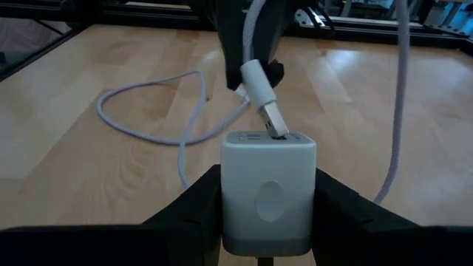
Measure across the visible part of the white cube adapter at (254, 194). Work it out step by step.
Physical size ≈ 3.0 cm
Endpoints: (222, 194), (312, 194)
Size in the image = 312 - 222 = 90 px
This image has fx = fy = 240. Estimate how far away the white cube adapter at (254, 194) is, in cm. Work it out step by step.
Depth = focal length × physical size / size in the image = 240 × 3.0 / 90 = 8.0 cm
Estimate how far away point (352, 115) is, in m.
0.271
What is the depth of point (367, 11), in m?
2.597
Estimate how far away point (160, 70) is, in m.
0.332
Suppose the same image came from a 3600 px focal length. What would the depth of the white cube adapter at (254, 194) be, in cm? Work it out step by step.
Depth = focal length × physical size / size in the image = 3600 × 3.0 / 90 = 120.0 cm
